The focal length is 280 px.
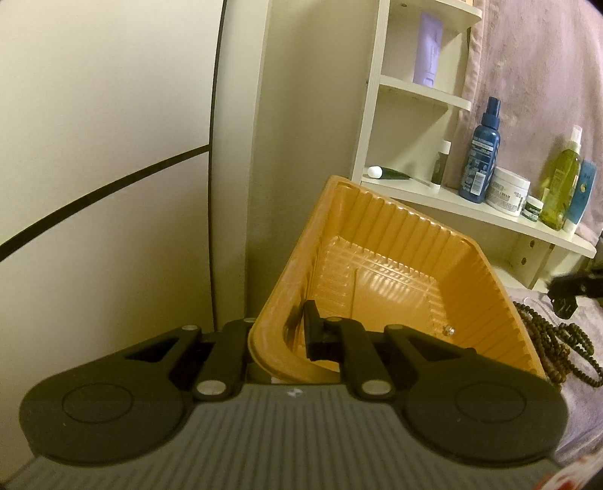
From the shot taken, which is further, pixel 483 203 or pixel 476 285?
pixel 483 203

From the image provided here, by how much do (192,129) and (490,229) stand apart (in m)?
0.489

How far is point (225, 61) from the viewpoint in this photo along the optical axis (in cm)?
32.7

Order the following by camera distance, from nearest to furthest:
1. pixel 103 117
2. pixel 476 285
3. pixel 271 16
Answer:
pixel 103 117
pixel 476 285
pixel 271 16

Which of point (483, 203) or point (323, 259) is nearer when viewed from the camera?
point (323, 259)

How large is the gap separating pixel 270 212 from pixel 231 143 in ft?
0.465

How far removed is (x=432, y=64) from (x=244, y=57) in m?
0.248

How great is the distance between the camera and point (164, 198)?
0.309 meters

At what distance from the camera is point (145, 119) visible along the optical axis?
0.772 feet

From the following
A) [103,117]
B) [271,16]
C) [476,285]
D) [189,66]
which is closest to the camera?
[103,117]

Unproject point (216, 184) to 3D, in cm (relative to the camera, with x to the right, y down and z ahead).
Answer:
(-12.4, -8.3, 42.4)

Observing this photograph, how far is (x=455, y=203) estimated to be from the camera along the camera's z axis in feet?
1.002

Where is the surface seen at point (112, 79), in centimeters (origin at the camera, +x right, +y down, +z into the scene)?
(-15.7, -13.6, 17.4)

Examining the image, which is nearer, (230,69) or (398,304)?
(398,304)

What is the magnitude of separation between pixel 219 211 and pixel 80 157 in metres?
0.281

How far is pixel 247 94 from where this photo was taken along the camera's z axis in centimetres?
34.9

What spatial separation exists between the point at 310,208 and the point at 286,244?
84 mm

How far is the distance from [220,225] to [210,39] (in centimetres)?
29.8

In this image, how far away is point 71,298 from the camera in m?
0.185

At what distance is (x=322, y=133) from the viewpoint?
1.305ft

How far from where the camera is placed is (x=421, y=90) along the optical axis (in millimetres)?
255

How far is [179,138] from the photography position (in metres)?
0.305

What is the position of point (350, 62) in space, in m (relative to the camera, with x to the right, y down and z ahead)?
(0.080, -0.250, 0.336)
